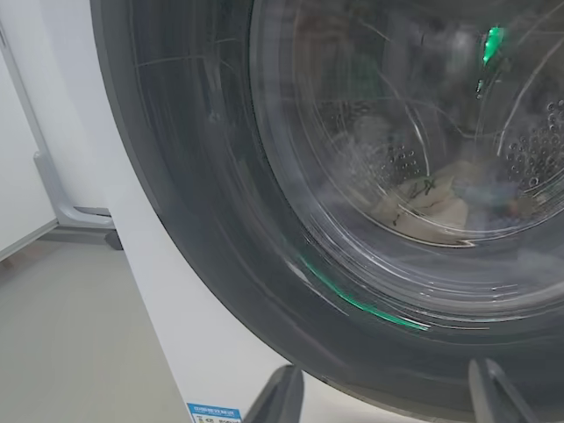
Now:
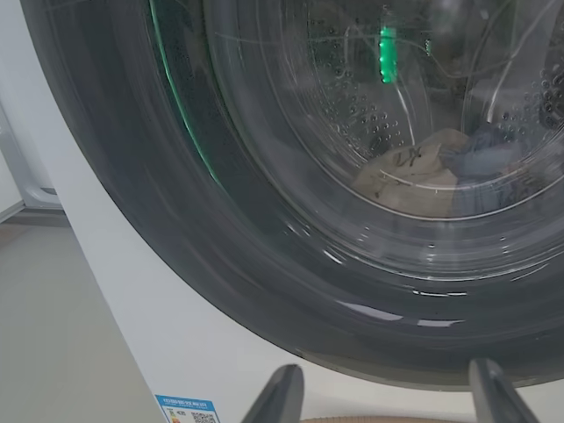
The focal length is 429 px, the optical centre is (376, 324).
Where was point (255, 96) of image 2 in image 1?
[289, 138]
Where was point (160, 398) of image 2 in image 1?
[190, 406]
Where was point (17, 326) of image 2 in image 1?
[51, 337]
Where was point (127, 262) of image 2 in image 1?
[168, 280]
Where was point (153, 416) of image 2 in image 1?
out of view
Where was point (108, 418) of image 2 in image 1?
out of view
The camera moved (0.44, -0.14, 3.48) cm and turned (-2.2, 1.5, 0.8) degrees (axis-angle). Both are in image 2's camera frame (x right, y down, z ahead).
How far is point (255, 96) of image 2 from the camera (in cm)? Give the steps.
Same point in image 1: (289, 138)
Lens distortion: small
With the camera's turn undone = (289, 138) rotated by (2.2, -1.5, -0.8) degrees = (273, 118)
Shift in y = 118 − 96 = 22 px
Pixels from centre = 118 − 324 = -206 px
Depth = (focal length × move down − pixels from centre × move ahead) / shift = (429 × (-0.14) − (-206) × 3.48) / 22 = (-60.06 − (-716.88)) / 22 = 656.82 / 22 = 29.9 cm
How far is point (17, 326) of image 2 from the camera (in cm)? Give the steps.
Same point in image 1: (51, 337)
Lens distortion: too large to triangulate
Estimated depth ≈ 75.2 cm
